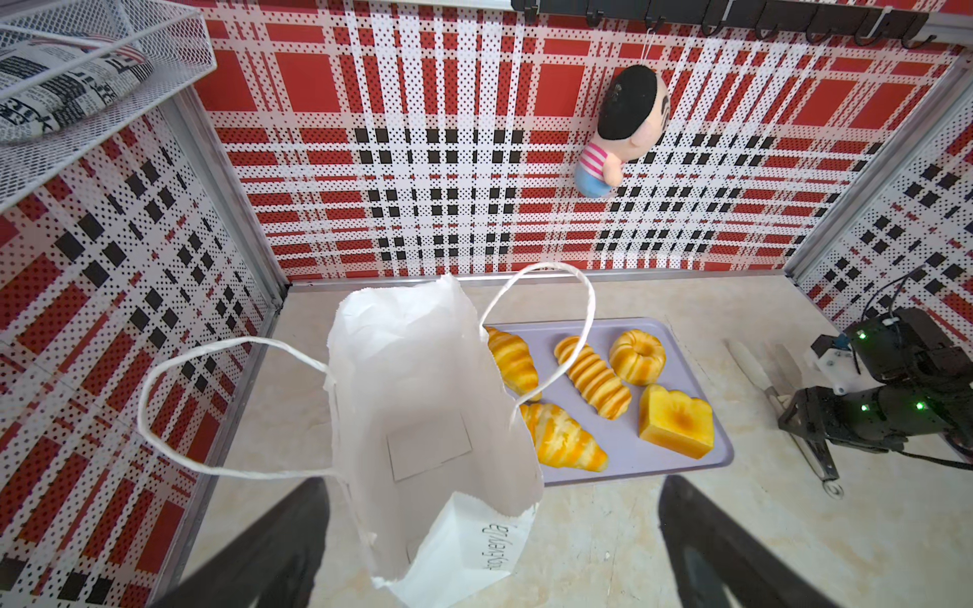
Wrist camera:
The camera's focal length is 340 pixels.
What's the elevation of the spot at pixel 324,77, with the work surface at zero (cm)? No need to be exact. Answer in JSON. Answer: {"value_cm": 34}
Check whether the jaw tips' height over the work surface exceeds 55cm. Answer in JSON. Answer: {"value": false}
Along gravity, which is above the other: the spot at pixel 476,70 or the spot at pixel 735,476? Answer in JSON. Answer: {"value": "spot at pixel 476,70"}
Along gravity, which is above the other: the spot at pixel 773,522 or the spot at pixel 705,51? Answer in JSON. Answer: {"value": "spot at pixel 705,51"}
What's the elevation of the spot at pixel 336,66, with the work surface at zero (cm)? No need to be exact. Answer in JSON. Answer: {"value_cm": 36}
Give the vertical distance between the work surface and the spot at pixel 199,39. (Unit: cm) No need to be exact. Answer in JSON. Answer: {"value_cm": 40}
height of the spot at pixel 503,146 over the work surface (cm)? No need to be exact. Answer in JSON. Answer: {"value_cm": 25}
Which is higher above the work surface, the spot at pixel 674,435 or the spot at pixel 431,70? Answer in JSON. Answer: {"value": "spot at pixel 431,70"}
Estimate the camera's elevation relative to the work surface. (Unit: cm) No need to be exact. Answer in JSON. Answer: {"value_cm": 49}
